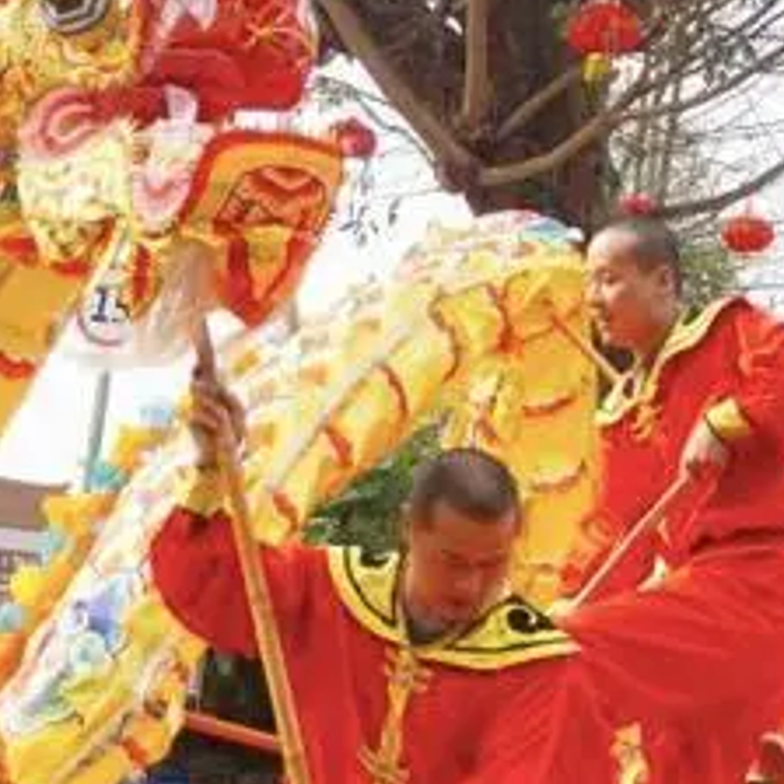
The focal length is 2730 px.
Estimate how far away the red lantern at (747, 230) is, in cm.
902.3
